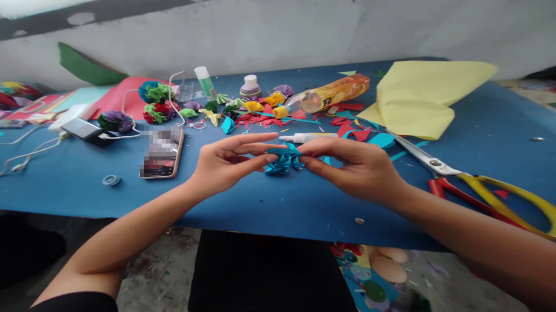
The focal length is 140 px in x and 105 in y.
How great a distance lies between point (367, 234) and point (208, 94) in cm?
47.5

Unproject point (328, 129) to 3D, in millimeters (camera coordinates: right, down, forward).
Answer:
(99, -73, 338)

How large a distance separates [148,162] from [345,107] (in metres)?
0.459

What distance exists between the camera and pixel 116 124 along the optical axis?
25.4 cm

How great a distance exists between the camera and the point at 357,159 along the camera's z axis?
15.6 cm

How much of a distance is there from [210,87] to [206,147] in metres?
0.301

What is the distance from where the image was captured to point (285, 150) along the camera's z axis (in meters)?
0.160

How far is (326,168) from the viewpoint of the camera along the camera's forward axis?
0.162 meters

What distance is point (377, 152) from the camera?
154mm

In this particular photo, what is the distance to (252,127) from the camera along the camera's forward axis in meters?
0.325

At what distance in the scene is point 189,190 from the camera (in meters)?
0.139

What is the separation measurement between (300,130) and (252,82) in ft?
0.685

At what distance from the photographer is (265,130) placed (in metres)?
0.323

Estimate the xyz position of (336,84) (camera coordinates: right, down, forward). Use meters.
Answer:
(0.111, -0.193, 0.332)

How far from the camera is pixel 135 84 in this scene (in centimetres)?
36.9

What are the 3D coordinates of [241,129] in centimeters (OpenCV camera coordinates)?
(-8.4, -8.3, 32.0)

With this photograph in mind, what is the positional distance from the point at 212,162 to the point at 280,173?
143 millimetres

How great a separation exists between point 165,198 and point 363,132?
374 mm
